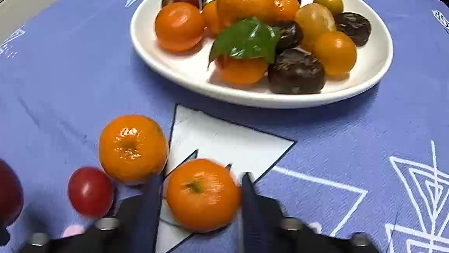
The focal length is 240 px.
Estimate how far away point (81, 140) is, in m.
0.169
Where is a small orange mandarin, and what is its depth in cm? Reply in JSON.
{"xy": [203, 195], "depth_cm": 10.7}
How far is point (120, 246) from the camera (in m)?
0.070
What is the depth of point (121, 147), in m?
0.120
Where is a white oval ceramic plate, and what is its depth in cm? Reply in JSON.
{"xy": [369, 79], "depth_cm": 13.0}
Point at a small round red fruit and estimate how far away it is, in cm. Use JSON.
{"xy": [91, 191], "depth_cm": 11.8}
